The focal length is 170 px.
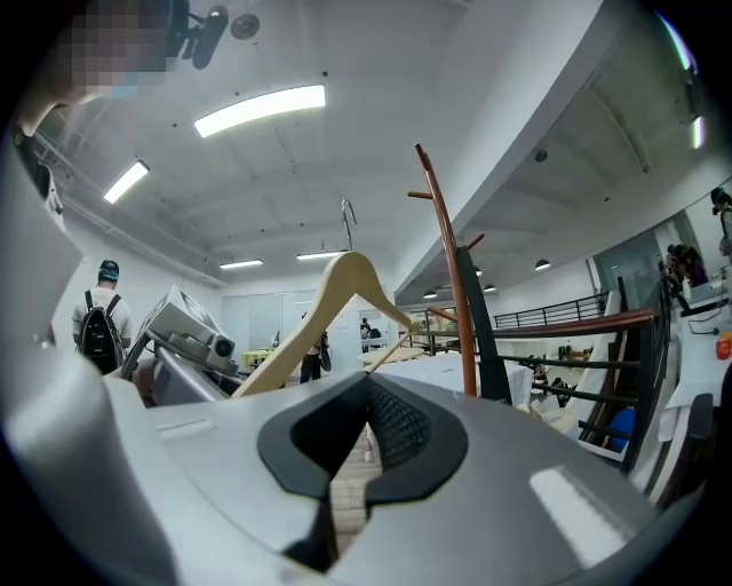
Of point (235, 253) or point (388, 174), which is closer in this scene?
point (388, 174)

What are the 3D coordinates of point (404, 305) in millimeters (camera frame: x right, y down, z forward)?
(1283, 575, 6436)

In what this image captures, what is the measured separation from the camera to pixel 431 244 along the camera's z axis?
228.0 centimetres

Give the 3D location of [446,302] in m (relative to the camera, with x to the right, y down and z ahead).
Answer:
(2.932, 0.497, 6.313)

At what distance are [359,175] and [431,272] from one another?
4.025 metres

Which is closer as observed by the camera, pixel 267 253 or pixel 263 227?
pixel 263 227

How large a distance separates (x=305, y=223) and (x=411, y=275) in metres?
2.688

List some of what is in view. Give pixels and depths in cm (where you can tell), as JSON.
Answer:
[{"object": "hanger", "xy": [332, 293]}, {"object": "rack", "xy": [450, 262], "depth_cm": 42.6}]

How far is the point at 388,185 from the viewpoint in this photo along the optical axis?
2.915 metres

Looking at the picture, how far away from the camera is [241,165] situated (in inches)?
79.89

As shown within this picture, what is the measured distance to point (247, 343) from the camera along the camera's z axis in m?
4.184

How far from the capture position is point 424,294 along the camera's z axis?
20.102ft

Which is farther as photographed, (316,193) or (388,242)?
(388,242)

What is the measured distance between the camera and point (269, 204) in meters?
3.015

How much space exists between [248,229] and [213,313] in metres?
2.843

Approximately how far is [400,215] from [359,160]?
1.628 m

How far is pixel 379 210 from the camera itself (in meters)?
3.571

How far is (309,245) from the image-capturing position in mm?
4611
